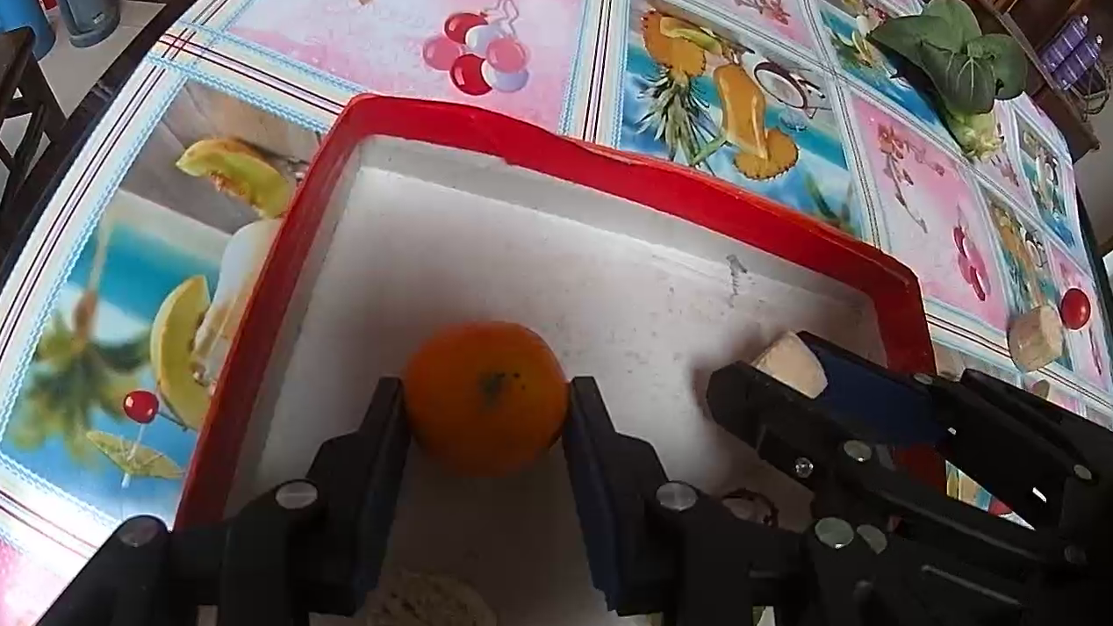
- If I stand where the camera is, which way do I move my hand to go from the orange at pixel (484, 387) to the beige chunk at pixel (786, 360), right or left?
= right
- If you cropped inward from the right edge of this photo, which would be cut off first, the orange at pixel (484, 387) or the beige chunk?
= the beige chunk
